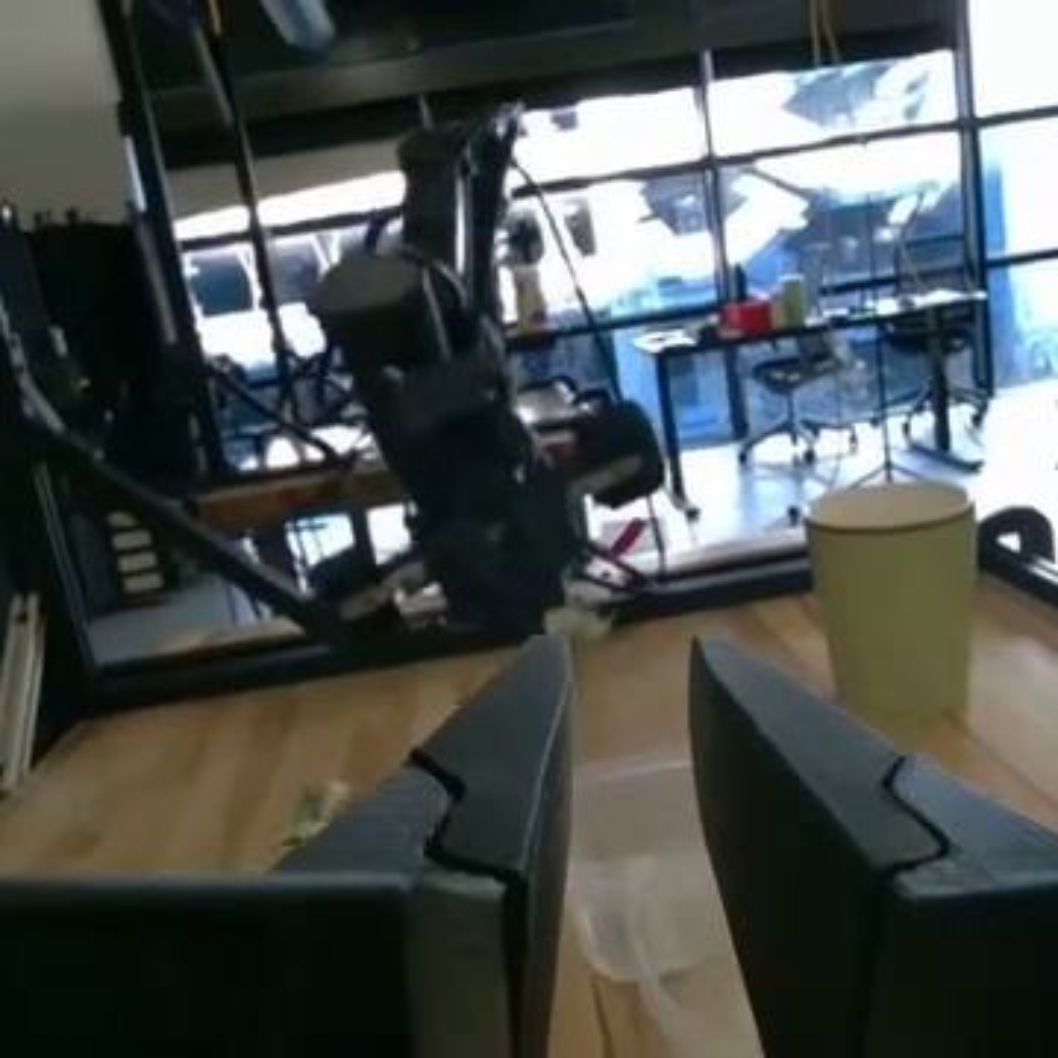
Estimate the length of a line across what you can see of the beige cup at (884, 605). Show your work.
Physical span ≈ 8.0 cm
Opposite edges: (821, 605), (971, 605)
Apparent span = 971 − 821 = 150 px
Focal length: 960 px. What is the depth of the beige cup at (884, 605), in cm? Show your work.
Depth = focal length × physical span / apparent span = 960 × 8.0 / 150 = 51.2 cm
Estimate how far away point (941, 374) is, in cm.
450.8
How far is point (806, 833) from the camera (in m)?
0.074
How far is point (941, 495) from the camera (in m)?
0.545
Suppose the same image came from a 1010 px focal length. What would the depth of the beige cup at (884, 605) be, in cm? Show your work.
Depth = focal length × physical span / apparent span = 1010 × 8.0 / 150 = 53.9 cm
